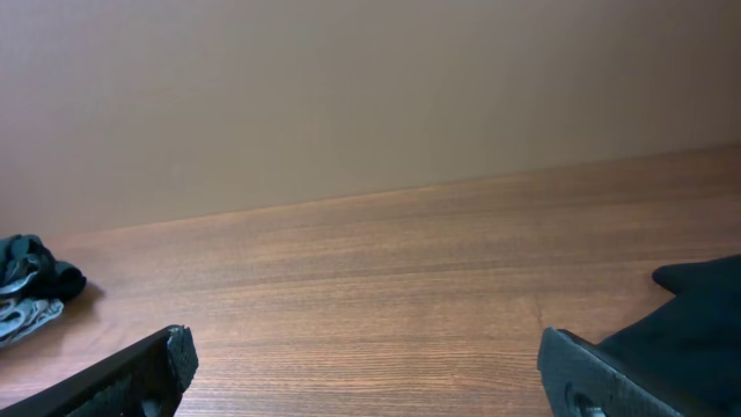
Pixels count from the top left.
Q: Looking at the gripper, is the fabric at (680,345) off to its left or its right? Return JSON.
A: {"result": "right"}
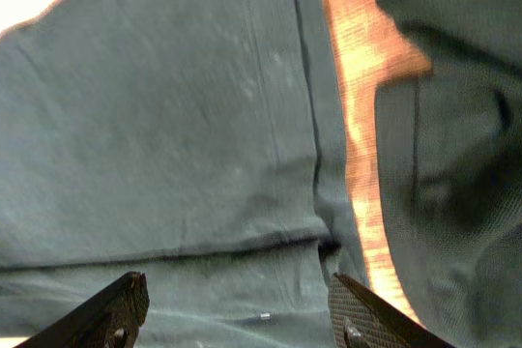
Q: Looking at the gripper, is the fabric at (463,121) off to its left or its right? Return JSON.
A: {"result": "right"}
